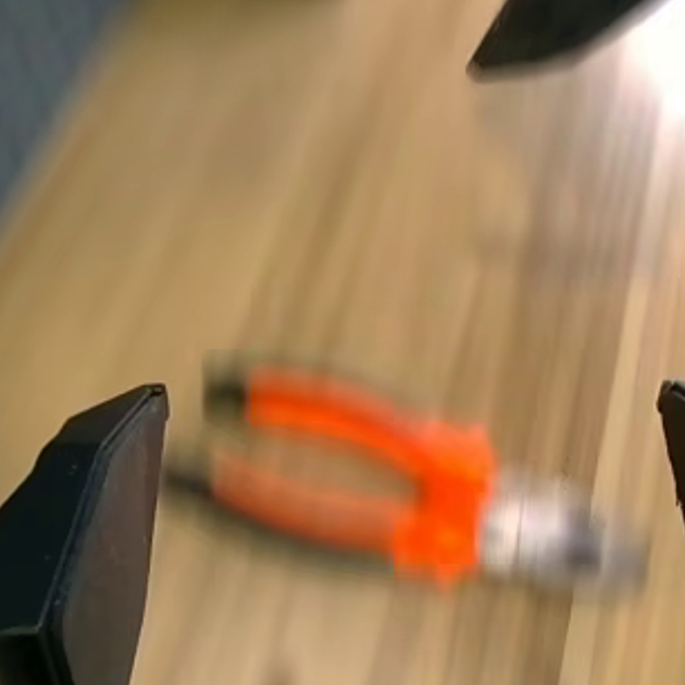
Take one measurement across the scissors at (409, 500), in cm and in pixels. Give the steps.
Actual span ≈ 5.5 cm
Edges: (388, 564), (438, 418)
Span in the image = √((438 - 388)² + (564 - 418)²) = 154 px
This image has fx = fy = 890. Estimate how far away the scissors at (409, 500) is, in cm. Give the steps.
Distance = focal length × actual span / span in the image = 890 × 5.5 / 154 = 31.8 cm
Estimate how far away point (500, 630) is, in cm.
28.4
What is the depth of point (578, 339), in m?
0.332
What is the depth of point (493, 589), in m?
0.290
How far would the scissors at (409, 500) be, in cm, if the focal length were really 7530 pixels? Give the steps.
Distance = focal length × actual span / span in the image = 7530 × 5.5 / 154 = 268.9 cm
